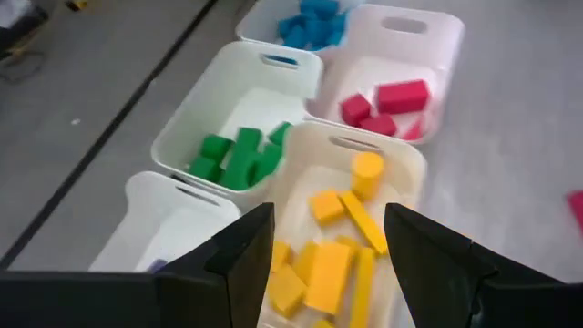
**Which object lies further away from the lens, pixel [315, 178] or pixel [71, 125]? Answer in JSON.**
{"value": "pixel [71, 125]"}

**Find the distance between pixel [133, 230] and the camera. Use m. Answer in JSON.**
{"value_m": 0.325}

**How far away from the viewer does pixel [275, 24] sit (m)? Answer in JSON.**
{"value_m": 0.470}

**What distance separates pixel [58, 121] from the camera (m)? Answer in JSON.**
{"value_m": 1.780}

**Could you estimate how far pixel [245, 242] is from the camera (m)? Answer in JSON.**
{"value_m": 0.075}

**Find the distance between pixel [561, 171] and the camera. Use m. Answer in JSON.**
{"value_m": 0.325}

